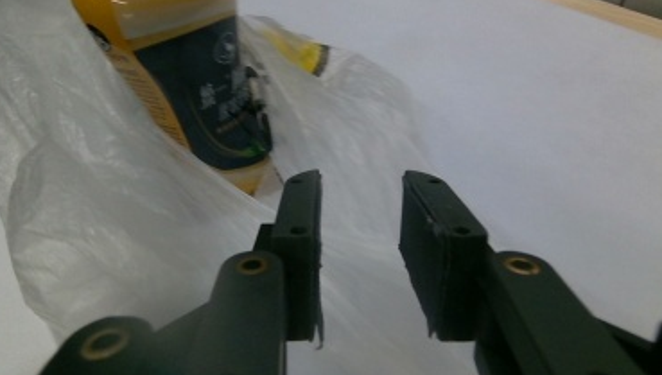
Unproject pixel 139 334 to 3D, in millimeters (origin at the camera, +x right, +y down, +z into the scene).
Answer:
(-30, 23, 61)

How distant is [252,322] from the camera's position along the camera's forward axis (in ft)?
0.194

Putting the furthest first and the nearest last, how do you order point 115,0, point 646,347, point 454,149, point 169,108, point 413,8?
point 413,8, point 454,149, point 169,108, point 115,0, point 646,347

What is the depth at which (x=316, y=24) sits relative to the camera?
13.64 inches

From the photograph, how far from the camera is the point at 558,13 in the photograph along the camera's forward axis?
32.4cm

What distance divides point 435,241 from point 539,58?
27.0cm

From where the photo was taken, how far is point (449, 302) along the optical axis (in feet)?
0.258

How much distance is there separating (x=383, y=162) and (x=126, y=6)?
156mm

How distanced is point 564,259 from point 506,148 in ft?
0.248

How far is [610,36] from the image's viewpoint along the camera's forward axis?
299 mm

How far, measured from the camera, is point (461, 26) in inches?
12.76

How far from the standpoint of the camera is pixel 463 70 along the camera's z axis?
288 millimetres

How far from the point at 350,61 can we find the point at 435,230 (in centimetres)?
23.3

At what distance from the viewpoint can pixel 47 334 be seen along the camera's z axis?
189 millimetres

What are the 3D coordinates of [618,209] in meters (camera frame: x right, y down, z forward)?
(0.153, 0.011, 0.208)

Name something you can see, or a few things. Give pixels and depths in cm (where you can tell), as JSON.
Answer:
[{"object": "crumpled film", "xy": [110, 198]}, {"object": "bottle", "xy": [180, 45], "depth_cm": 14.0}]

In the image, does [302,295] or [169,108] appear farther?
[169,108]

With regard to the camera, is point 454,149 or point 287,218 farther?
point 454,149
